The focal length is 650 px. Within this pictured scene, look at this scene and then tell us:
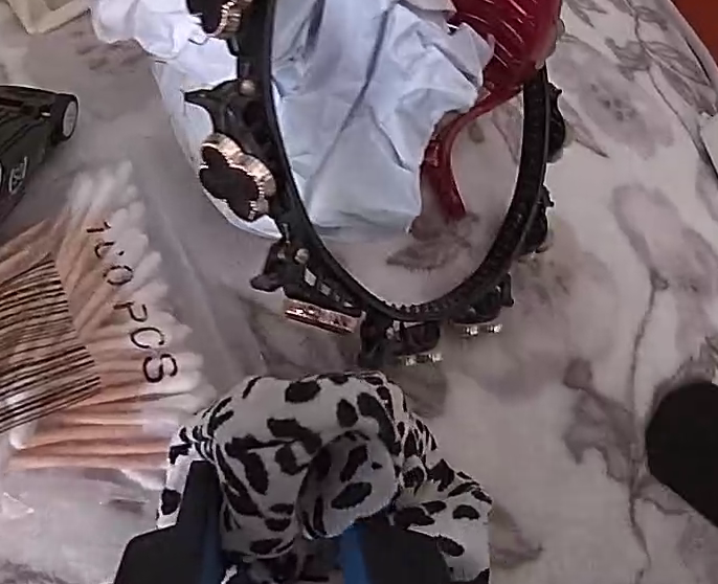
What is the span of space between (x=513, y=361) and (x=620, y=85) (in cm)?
17.3

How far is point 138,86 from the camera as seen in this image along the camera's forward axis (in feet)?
0.592

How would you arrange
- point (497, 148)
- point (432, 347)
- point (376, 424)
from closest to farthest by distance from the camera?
point (376, 424)
point (432, 347)
point (497, 148)

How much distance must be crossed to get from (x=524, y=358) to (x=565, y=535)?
5.2 centimetres

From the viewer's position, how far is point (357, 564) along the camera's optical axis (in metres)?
0.093

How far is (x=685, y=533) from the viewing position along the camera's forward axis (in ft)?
0.570

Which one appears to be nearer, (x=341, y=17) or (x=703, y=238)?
(x=341, y=17)

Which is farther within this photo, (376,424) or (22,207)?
(22,207)

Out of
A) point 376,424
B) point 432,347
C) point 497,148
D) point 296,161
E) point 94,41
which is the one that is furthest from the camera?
point 497,148

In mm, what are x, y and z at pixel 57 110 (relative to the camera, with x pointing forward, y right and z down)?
(151, -78, -49)

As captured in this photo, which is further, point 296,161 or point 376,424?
point 296,161

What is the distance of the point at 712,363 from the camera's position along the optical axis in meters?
0.211

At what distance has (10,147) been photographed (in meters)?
0.134

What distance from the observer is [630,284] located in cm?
21.2

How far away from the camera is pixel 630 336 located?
0.201 m

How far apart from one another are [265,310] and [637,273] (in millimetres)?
137

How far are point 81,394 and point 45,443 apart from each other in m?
0.012

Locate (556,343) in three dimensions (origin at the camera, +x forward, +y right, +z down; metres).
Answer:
(0.188, 0.060, 0.015)

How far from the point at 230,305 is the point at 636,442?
0.128m

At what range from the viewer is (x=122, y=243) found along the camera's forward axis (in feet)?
0.424

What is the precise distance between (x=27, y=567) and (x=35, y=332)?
0.051m

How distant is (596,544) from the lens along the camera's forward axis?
0.161 meters

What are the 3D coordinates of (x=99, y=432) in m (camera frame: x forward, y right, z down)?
(0.111, -0.048, 0.026)
